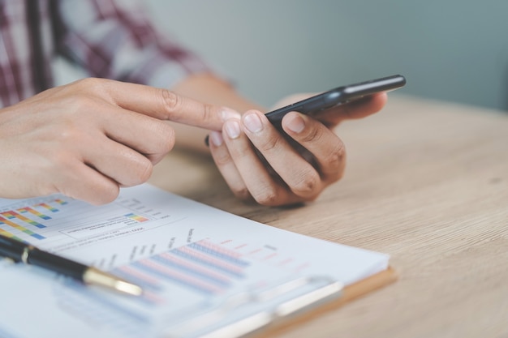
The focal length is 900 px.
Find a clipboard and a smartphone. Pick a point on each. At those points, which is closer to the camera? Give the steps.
Clipboard: pixel (293, 309), depth: about 52.8 cm
Smartphone: pixel (337, 97), depth: about 61.7 cm
Comparison: 52.8 < 61.7
Answer: clipboard
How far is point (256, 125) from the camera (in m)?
0.680
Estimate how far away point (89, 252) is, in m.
0.597
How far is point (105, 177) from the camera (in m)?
0.649
